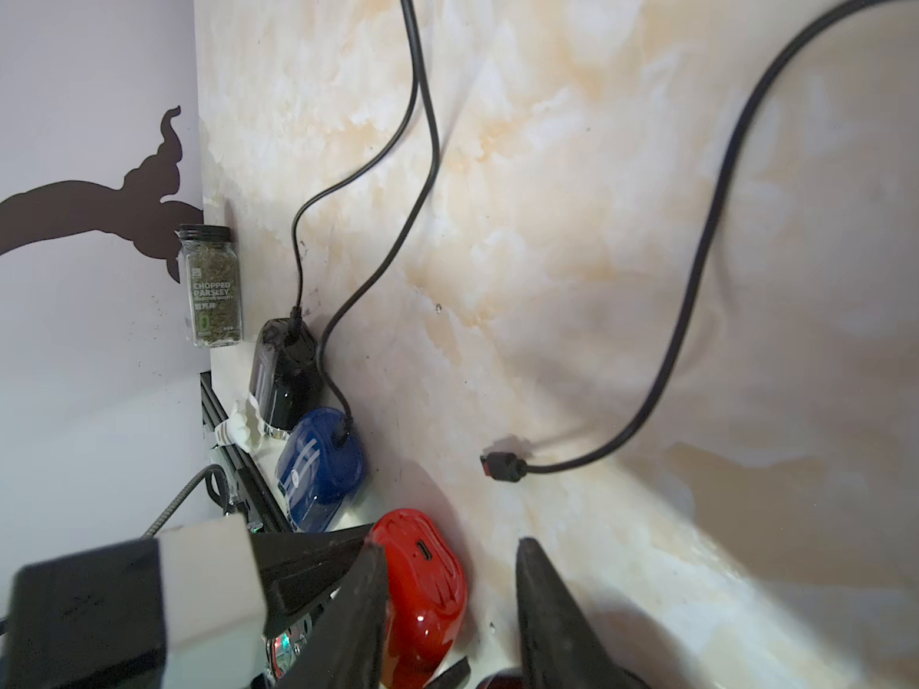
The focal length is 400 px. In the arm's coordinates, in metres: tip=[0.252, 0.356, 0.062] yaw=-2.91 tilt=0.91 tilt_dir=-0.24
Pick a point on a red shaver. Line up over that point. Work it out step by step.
Red shaver: pixel (425, 587)
Going straight down, the gripper lands at: (574, 497)
Gap right in the picture ≈ -0.050 m
Gap up in the picture ≈ -0.047 m
Picture right, in the arm's axes = (cos(yaw), sin(yaw)) = (cos(-2.91), sin(-2.91)) = (-0.973, -0.230)
Picture up, in the arm's axes = (-sin(yaw), cos(yaw)) = (0.230, -0.973)
Move = gap right · picture right + gap up · picture up = -0.050 · (-0.973, -0.230) + (-0.047) · (0.230, -0.973) = (0.038, 0.057) m
Goal = tip + move = (0.252, 0.356) + (0.038, 0.057) = (0.290, 0.413) m
Length of the move = √(0.038² + 0.057²) = 0.069 m
Already lined up (within 0.02 m)? 0.069 ≥ 0.02, so no
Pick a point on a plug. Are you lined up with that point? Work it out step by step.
Plug: pixel (501, 466)
Going straight down, the gripper lands at: (574, 497)
Gap right in the picture ≈ -0.026 m
Gap up in the picture ≈ 0.003 m
Picture right, in the arm's axes = (cos(yaw), sin(yaw)) = (cos(-2.91), sin(-2.91)) = (-0.973, -0.230)
Picture up, in the arm's axes = (-sin(yaw), cos(yaw)) = (0.230, -0.973)
Move = gap right · picture right + gap up · picture up = -0.026 · (-0.973, -0.230) + 0.003 · (0.230, -0.973) = (0.026, 0.003) m
Goal = tip + move = (0.252, 0.356) + (0.026, 0.003) = (0.278, 0.359) m
Length of the move = √(0.026² + 0.003²) = 0.026 m
Lined up (within 0.02 m)? 0.026 ≥ 0.02, so no
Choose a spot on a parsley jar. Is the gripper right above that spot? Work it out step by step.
Parsley jar: pixel (210, 287)
Going straight down, the gripper lands at: (574, 497)
Gap right in the picture ≈ -0.357 m
Gap up in the picture ≈ 0.069 m
Picture right, in the arm's axes = (cos(yaw), sin(yaw)) = (cos(-2.91), sin(-2.91)) = (-0.973, -0.230)
Picture up, in the arm's axes = (-sin(yaw), cos(yaw)) = (0.230, -0.973)
Move = gap right · picture right + gap up · picture up = -0.357 · (-0.973, -0.230) + 0.069 · (0.230, -0.973) = (0.363, 0.015) m
Goal = tip + move = (0.252, 0.356) + (0.363, 0.015) = (0.615, 0.371) m
Length of the move = √(0.363² + 0.015²) = 0.363 m
Lined up (within 0.02 m)? 0.363 ≥ 0.02, so no
